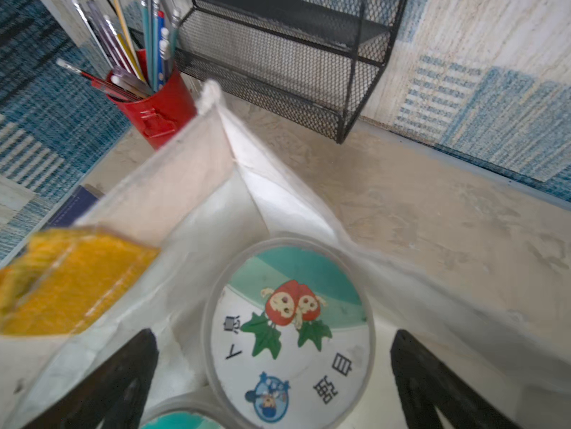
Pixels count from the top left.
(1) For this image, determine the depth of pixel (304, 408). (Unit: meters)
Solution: Somewhere near 0.104 meters.
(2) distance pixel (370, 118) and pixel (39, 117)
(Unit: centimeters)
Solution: ~52.1 centimeters
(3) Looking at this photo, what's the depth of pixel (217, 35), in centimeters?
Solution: It's 40.4 centimeters away.
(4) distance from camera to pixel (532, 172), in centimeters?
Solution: 32.5 centimeters or so.
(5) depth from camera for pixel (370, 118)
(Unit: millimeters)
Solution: Looks like 389 millimeters.
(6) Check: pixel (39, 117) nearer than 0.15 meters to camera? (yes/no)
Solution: no
